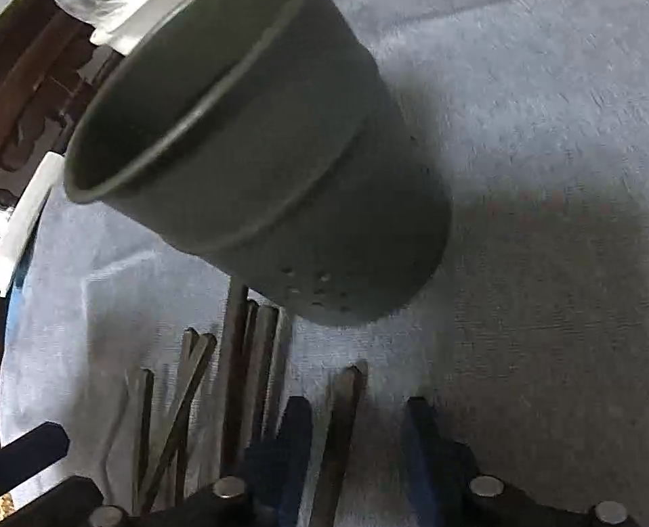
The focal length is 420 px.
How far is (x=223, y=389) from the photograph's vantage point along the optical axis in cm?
12.9

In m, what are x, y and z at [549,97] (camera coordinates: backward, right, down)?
(-0.131, 0.083, -0.064)

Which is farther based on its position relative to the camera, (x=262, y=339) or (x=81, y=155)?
(x=262, y=339)

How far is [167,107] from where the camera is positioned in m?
0.107

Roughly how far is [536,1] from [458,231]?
141mm

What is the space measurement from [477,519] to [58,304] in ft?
0.947

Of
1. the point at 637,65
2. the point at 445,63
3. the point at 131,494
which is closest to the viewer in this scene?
the point at 637,65

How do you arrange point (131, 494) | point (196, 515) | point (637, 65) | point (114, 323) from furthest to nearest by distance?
point (114, 323), point (131, 494), point (637, 65), point (196, 515)

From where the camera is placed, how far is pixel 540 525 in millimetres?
59

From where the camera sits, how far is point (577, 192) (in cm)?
11.1

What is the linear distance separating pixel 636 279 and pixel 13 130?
22.76 inches

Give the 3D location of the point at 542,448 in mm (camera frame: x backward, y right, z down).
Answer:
(-87, 55, 46)

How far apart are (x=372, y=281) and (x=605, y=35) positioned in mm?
153

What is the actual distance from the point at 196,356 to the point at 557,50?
0.192m

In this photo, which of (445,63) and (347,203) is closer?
(347,203)

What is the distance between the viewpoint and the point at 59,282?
0.265m

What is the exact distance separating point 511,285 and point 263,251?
7.1 centimetres

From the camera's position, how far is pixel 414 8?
0.646 feet

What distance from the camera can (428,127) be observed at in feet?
0.498

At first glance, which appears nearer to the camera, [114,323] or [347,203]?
[347,203]

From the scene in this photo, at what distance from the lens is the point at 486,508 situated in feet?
0.217

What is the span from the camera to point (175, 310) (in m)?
0.178

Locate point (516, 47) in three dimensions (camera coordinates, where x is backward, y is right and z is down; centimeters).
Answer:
(-15.0, 8.1, -9.6)
